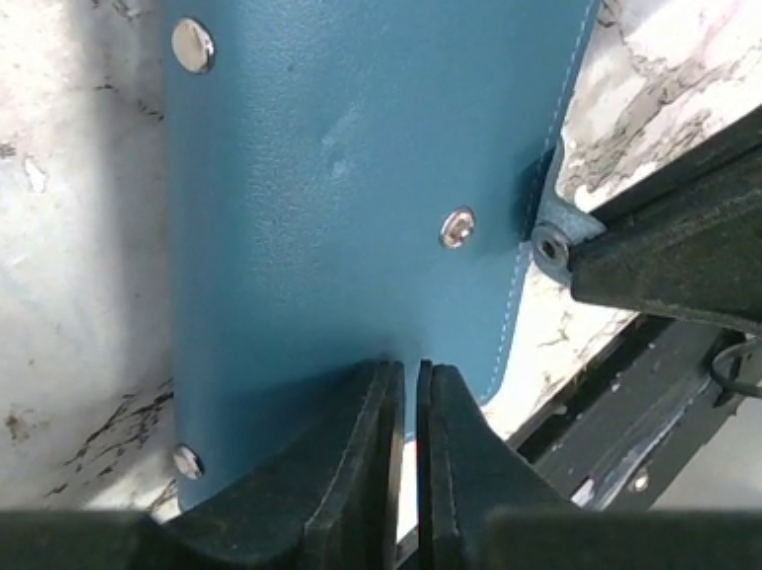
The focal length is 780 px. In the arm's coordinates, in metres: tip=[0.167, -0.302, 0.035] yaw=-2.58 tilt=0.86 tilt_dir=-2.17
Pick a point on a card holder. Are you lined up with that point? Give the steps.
Card holder: at (374, 56)
Spot straight below the gripper: (408, 381)
Gap right in the picture ≈ -0.007 m
Gap up in the picture ≈ 0.064 m
Picture right, in the arm's axes = (cos(yaw), sin(yaw)) = (cos(-2.58), sin(-2.58)) = (-0.846, -0.533)
Picture up, in the arm's axes = (-sin(yaw), cos(yaw)) = (0.533, -0.846)
Move = gap right × picture right + gap up × picture up = -0.007 × (-0.846, -0.533) + 0.064 × (0.533, -0.846) = (0.040, -0.050) m
New position = tip + move = (0.167, -0.302) + (0.040, -0.050) = (0.207, -0.352) m
Distance to move = √(0.040² + (-0.050)²) = 0.064 m
Lined up (within 0.02 m)? 0.064 ≥ 0.02, so no
